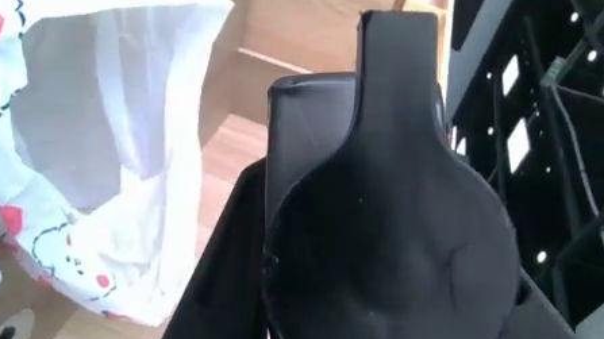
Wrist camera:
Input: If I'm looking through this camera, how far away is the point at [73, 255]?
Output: It's 12.6 in away.
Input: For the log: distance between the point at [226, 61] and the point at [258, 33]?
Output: My estimate is 3.1 in.
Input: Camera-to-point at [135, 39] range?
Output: It's about 16.6 in away.
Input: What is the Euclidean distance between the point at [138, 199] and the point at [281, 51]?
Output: Estimated: 18.0 in.
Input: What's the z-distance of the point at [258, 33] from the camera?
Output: Approximately 31.8 in.
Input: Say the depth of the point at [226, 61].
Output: Around 31.5 in.
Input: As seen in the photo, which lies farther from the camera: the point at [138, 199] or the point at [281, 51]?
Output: That would be the point at [281, 51].
